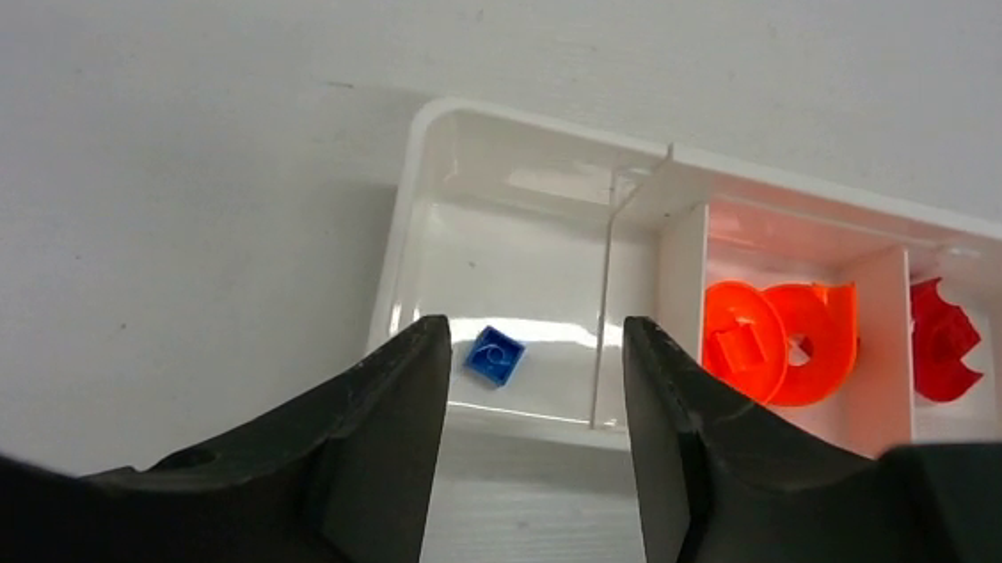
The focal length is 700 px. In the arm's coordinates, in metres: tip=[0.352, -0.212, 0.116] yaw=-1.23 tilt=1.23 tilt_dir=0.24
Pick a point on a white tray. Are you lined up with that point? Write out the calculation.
White tray: at (539, 228)
Going straight down, the gripper lands at: (471, 395)
Gap right in the picture ≈ 0.023 m
Gap up in the picture ≈ 0.066 m
Picture right, in the arm's axes = (cos(yaw), sin(yaw)) = (cos(-1.23), sin(-1.23)) = (0.334, -0.942)
Picture up, in the arm's axes = (-sin(yaw), cos(yaw)) = (0.942, 0.334)
Move = gap right · picture right + gap up · picture up = 0.023 · (0.334, -0.942) + 0.066 · (0.942, 0.334) = (0.070, 0.000) m
Goal = tip + move = (0.352, -0.212) + (0.070, 0.000) = (0.422, -0.212) m
Distance to move = √(0.070² + 0.000²) = 0.070 m
Lined up (within 0.02 m)? 0.070 ≥ 0.02, so no
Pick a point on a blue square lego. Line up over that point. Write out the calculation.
Blue square lego: at (494, 352)
Going straight down, the gripper lands at: (471, 395)
Gap right in the picture ≈ 0.008 m
Gap up in the picture ≈ 0.015 m
Picture right, in the arm's axes = (cos(yaw), sin(yaw)) = (cos(-1.23), sin(-1.23)) = (0.334, -0.942)
Picture up, in the arm's axes = (-sin(yaw), cos(yaw)) = (0.942, 0.334)
Move = gap right · picture right + gap up · picture up = 0.008 · (0.334, -0.942) + 0.015 · (0.942, 0.334) = (0.017, -0.003) m
Goal = tip + move = (0.352, -0.212) + (0.017, -0.003) = (0.369, -0.215) m
Distance to move = √(0.017² + (-0.003)²) = 0.017 m
Lined up before the move (within 0.02 m)? 0.017 < 0.02, so yes
